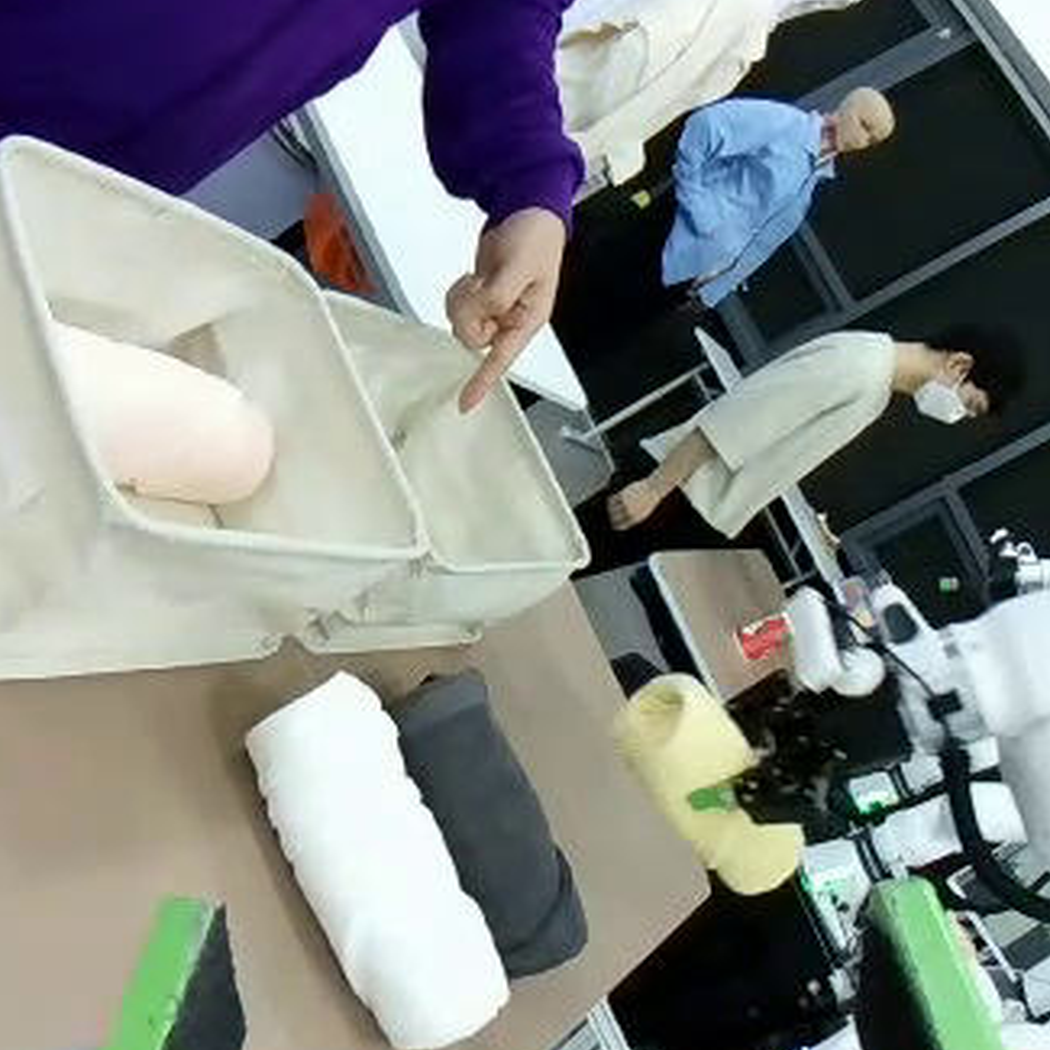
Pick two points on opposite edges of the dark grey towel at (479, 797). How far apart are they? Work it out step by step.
Actual size ≈ 20.1 cm
Edge pixels: (427, 685), (556, 964)
Size in the image = sqrt((556 - 427)^2 + (964 - 685)^2) = 307 px
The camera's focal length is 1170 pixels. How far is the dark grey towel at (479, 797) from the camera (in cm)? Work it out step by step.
Distance = focal length * actual size / size in the image = 1170 * 20.1 / 307 = 76.6 cm
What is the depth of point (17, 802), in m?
0.49
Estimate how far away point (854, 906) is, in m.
2.06
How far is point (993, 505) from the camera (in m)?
4.10
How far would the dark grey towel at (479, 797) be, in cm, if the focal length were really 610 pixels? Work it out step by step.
Distance = focal length * actual size / size in the image = 610 * 20.1 / 307 = 39.9 cm
